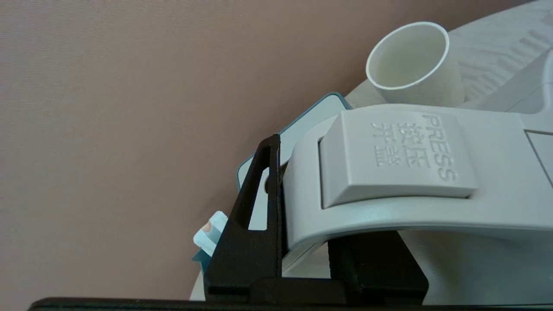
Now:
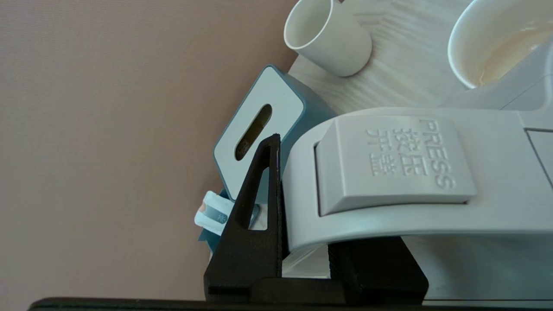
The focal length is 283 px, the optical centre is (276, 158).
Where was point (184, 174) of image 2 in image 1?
[195, 183]
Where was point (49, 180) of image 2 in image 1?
[38, 159]
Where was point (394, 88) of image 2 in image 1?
hidden
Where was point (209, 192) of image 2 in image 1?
[218, 213]
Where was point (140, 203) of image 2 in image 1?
[138, 204]
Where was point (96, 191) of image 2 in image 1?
[91, 182]
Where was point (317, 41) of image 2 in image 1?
[413, 85]
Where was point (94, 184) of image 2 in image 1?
[91, 174]
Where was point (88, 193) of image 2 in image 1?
[81, 182]
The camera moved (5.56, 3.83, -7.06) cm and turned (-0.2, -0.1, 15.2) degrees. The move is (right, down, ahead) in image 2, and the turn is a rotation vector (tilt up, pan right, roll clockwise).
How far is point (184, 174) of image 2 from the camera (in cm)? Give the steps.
In image 1: (195, 183)
Lens distortion: small
With the camera's turn undone = (195, 183) rotated by (0.2, 0.1, -15.2) degrees = (205, 202)
Disparity in y = 202 - 174 = 28 px
Pixels from centre = 202 - 158 = 44 px
Depth = (focal length * move down - pixels from centre * move ahead) / disparity = (283 * 3.83 - 44 * (-7.06)) / 28 = (1083.89 - (-310.64)) / 28 = 1394.53 / 28 = 49.8 cm
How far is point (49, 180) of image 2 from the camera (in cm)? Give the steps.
In image 1: (38, 159)
Lens distortion: small
With the camera's turn undone = (38, 159) rotated by (0.2, 0.1, -15.2) degrees = (47, 220)
Disparity in y = 220 - 180 = 40 px
Pixels from centre = 220 - 158 = 62 px
Depth = (focal length * move down - pixels from centre * move ahead) / disparity = (283 * 3.83 - 62 * (-7.06)) / 40 = (1083.89 - (-437.72)) / 40 = 1521.61 / 40 = 38.0 cm
